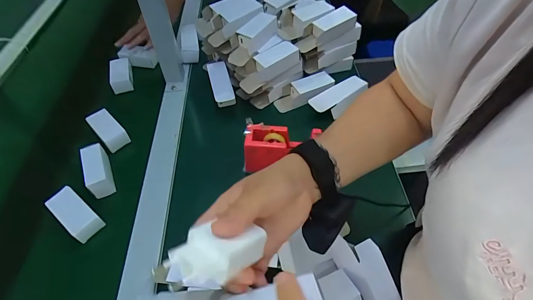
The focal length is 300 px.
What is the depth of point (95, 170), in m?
0.527
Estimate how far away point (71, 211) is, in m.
0.481
